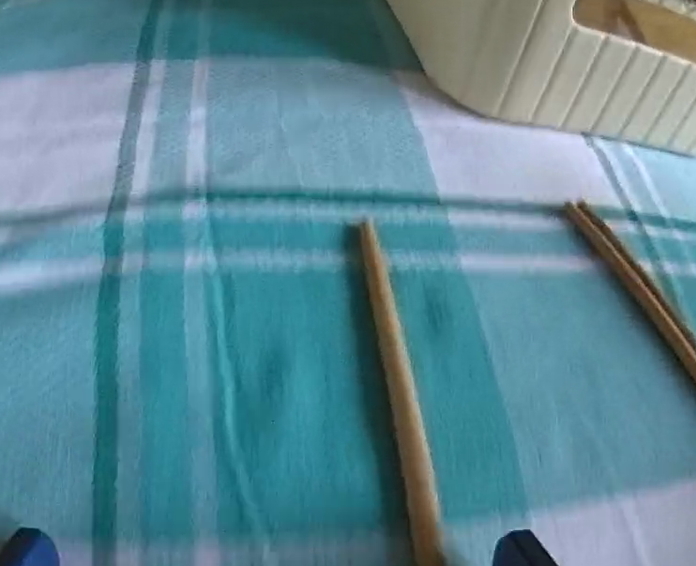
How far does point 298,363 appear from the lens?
5.42 inches

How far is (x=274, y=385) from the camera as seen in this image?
13.3 centimetres

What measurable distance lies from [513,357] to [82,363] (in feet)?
0.36

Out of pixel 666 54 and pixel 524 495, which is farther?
pixel 666 54

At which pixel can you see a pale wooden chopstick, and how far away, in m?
(416, 470), 0.125 m

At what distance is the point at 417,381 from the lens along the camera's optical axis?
14.1 cm

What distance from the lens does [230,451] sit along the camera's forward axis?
0.12 metres

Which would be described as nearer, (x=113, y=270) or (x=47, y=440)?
(x=47, y=440)

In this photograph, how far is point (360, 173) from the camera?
0.18 meters

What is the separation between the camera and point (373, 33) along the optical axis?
23.9 centimetres

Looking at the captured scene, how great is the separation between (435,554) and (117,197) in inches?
5.05

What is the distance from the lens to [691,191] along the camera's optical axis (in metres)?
0.22

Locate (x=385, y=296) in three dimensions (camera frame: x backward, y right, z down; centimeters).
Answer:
(-15.1, 1.0, 0.3)

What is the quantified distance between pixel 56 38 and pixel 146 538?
205 millimetres

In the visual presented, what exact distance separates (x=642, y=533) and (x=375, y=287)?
9.7 centimetres

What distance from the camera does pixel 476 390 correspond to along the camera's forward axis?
14.3 centimetres

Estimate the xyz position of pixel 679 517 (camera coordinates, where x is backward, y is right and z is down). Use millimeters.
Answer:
(-132, 94, 59)
